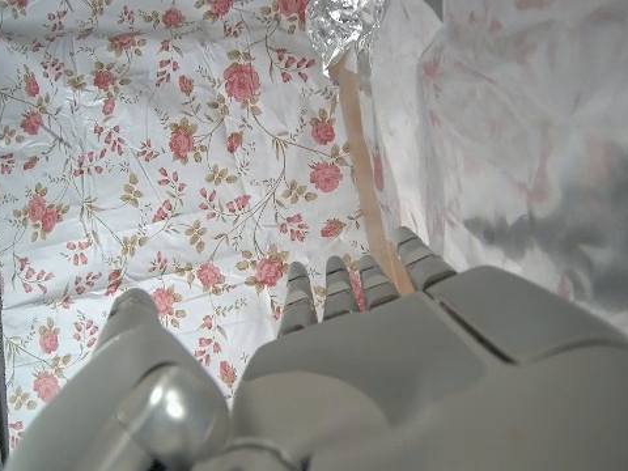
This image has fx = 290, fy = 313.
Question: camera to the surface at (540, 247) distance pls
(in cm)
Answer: 12.5cm

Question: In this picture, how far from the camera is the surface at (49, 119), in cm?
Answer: 66.1cm

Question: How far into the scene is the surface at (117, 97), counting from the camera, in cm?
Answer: 64.0cm

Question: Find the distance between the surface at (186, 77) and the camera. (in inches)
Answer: 25.3in

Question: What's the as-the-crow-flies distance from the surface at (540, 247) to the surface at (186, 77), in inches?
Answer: 28.4in

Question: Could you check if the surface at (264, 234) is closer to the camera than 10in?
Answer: no

